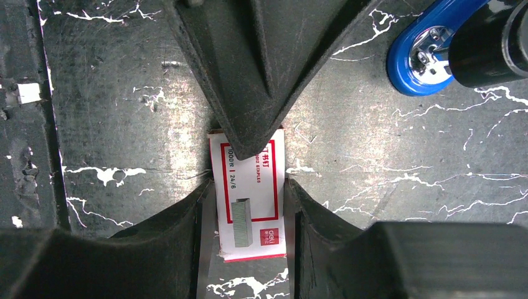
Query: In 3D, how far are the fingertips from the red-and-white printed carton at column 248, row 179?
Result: 0.5 inches
